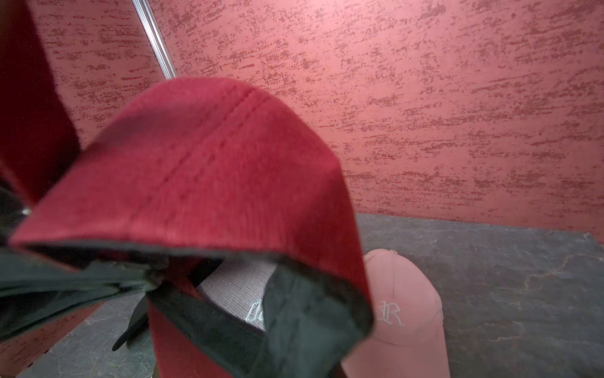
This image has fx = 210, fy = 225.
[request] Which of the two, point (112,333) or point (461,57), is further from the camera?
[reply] It's point (112,333).
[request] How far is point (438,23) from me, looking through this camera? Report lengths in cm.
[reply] Close to 41 centimeters.
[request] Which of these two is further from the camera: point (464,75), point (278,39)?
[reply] Point (278,39), it's more distant.
